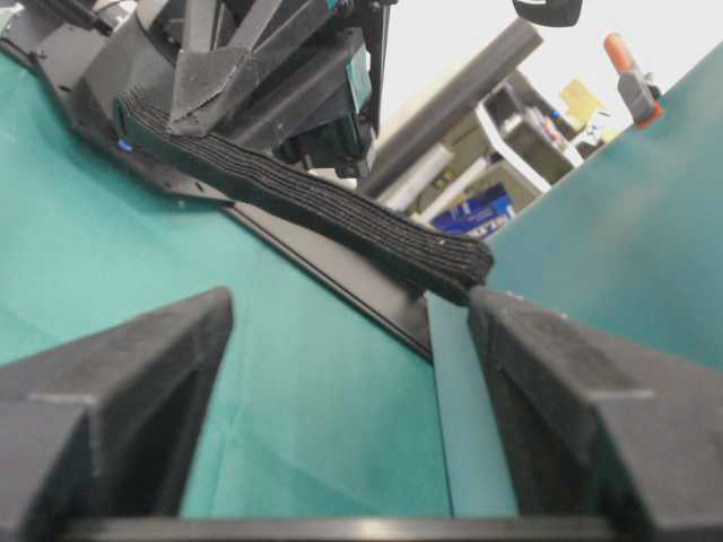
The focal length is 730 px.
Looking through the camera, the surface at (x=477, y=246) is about 173 millimeters away.
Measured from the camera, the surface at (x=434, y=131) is 2226 millimeters away.
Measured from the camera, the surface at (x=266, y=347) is 582 millimeters away.
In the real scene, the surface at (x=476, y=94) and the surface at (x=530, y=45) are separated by 200 millimeters, point to point.
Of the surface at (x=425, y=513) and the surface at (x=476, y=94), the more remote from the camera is the surface at (x=476, y=94).
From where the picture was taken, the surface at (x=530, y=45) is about 2082 millimeters away.
